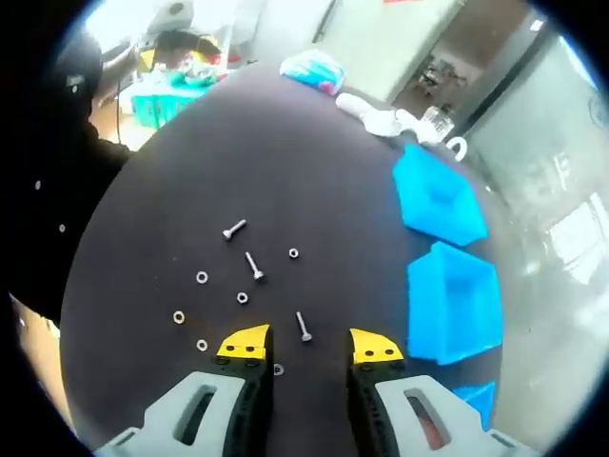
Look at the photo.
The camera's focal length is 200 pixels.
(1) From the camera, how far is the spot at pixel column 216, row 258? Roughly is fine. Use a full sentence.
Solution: From the viewpoint of this photo, the spot at pixel column 216, row 258 is 155 mm away.
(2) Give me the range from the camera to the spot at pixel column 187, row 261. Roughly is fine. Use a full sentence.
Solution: In this image, the depth of the spot at pixel column 187, row 261 is roughly 144 mm.
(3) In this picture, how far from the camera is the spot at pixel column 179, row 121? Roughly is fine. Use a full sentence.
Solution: The spot at pixel column 179, row 121 has a depth from the camera of 203 mm.
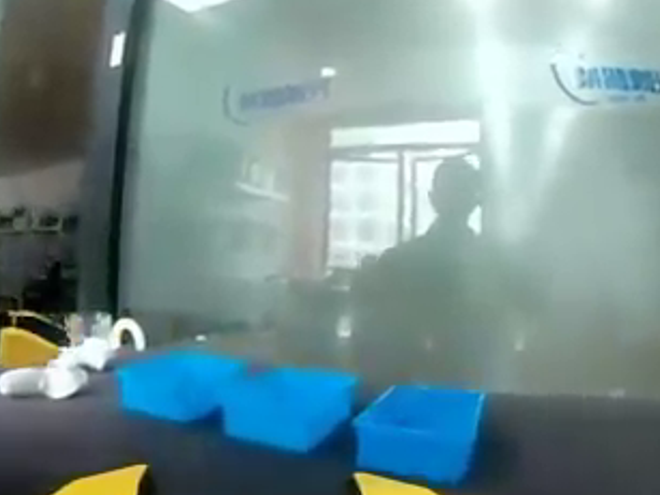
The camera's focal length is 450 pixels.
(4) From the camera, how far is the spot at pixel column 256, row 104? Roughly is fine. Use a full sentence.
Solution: From the viewpoint of this photo, the spot at pixel column 256, row 104 is 880 mm away.
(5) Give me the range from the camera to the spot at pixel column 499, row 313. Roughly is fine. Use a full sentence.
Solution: In this image, the depth of the spot at pixel column 499, row 313 is roughly 705 mm.
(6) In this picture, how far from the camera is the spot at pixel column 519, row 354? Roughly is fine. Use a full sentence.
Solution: The spot at pixel column 519, row 354 has a depth from the camera of 691 mm.
